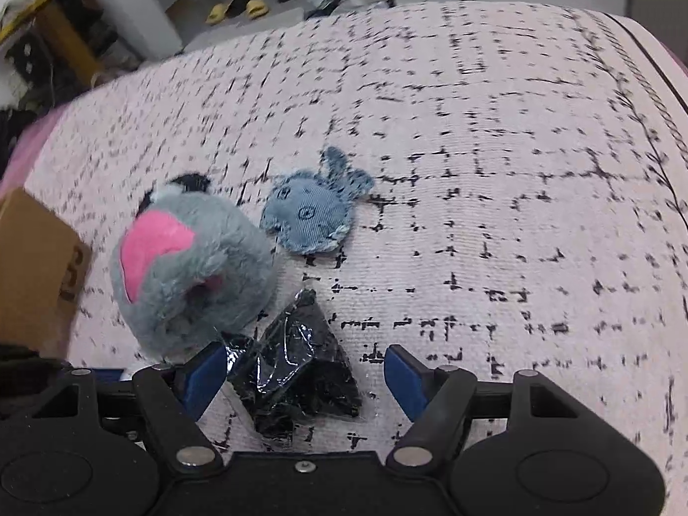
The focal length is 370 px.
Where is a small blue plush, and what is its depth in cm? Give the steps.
Pixel: (309, 207)
Endpoints: (282, 244), (348, 165)
Size in pixels = √((348 - 282)² + (244 - 165)²) = 103 px
True size ≈ 6.5 cm
Distance = focal length × true size / size in pixels = 370 × 6.5 / 103 = 23.3 cm
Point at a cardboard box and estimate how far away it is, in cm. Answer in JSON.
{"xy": [20, 286], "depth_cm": 20.8}
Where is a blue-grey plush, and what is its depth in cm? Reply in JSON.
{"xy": [174, 313], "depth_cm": 16.4}
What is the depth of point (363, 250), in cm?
21.2
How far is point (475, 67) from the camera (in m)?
0.26
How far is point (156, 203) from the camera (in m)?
0.18
